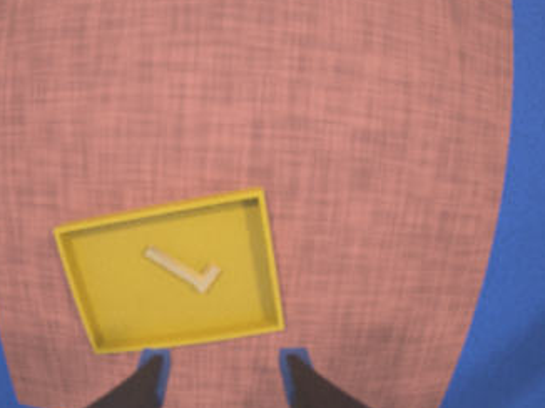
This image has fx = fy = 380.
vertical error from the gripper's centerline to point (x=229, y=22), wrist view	137mm up
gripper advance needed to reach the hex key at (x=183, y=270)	114mm
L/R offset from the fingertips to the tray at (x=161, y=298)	42mm left
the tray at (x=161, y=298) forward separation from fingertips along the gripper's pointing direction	121mm
